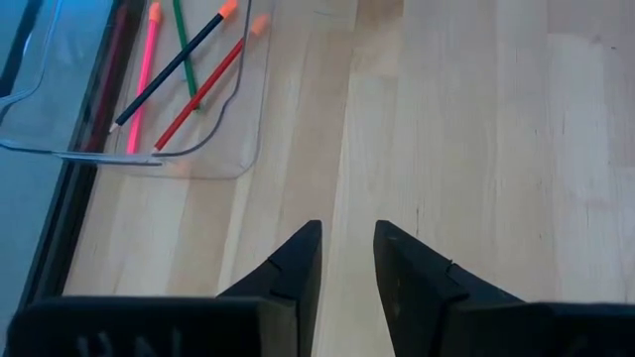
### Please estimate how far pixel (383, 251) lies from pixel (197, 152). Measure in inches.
10.5 inches

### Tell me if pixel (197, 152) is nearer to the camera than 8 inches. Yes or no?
no

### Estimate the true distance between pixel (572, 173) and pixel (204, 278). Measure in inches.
13.3 inches

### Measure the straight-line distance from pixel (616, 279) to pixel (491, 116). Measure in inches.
6.5 inches

